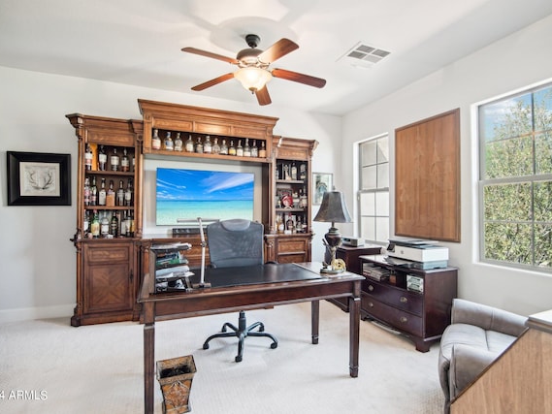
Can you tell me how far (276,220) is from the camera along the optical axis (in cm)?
442

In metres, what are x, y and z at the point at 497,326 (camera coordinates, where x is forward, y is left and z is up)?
(2.09, -1.57, -0.85)

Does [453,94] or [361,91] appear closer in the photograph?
[453,94]

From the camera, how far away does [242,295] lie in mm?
1965

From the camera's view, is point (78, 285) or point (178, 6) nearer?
point (178, 6)

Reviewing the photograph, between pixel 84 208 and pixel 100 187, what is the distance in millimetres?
386

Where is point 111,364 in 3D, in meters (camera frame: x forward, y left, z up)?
(2.51, 1.32, -1.27)

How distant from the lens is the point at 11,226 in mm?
3499

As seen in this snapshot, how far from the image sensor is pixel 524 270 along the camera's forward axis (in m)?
2.52

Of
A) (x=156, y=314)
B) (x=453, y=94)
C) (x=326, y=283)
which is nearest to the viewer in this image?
(x=156, y=314)

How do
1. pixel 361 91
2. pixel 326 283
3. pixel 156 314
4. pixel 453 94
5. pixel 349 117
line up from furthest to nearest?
pixel 349 117 → pixel 361 91 → pixel 453 94 → pixel 326 283 → pixel 156 314

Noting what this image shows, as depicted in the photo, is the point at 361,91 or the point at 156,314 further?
the point at 361,91

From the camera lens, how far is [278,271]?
7.97 ft

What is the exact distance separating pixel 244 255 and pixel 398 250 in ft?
5.16

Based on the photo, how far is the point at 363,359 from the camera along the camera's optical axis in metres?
2.53

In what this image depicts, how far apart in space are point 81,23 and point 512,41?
143 inches

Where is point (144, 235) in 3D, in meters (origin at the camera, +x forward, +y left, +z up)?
(3.81, 1.61, -0.35)

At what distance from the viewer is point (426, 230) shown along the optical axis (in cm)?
339

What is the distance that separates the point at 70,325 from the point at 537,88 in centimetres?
504

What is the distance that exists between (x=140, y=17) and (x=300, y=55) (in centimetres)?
144

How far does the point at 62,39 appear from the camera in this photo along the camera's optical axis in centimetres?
282

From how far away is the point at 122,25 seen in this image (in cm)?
259

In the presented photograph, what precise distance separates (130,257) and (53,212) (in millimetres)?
1048
